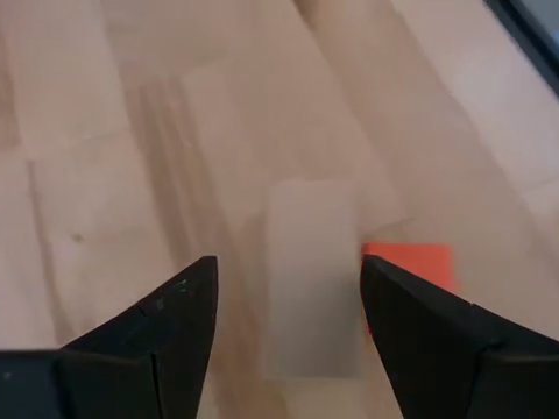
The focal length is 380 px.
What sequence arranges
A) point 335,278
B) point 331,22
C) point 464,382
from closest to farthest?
point 464,382, point 335,278, point 331,22

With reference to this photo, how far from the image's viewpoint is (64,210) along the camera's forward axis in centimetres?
14.5

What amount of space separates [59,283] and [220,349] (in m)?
0.065

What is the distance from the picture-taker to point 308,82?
0.174 meters

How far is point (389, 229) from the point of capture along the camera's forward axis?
150 millimetres

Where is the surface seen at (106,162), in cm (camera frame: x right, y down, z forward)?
(-7.3, -2.0, 15.4)

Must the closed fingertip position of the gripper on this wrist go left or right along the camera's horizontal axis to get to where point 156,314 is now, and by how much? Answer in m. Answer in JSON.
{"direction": "left", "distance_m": 0.025}

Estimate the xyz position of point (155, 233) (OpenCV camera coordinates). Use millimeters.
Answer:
(-49, 9, 144)

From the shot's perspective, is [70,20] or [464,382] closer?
[464,382]

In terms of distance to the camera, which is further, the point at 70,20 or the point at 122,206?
the point at 70,20

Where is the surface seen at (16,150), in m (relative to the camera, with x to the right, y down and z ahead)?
(-0.113, -0.025, 0.153)

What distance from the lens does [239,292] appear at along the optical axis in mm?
138

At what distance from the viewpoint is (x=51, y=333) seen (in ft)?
0.421

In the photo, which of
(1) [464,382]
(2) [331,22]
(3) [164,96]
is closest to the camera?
(1) [464,382]

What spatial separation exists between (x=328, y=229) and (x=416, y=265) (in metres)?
0.030

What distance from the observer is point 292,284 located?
0.123 m

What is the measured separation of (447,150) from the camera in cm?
16.5

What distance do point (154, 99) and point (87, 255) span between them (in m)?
0.075

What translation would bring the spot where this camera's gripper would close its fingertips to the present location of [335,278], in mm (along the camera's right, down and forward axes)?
(16, 2, 13)

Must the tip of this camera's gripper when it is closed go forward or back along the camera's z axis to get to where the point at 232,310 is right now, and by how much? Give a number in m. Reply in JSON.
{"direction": "forward", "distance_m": 0.026}

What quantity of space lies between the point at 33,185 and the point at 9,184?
0.033ft

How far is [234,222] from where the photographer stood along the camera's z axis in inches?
5.81

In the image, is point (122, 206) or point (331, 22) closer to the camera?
point (122, 206)

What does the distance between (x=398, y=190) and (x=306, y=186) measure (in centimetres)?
4.3

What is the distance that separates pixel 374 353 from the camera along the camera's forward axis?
5.24 inches

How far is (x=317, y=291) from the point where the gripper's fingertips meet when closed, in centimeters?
1.6
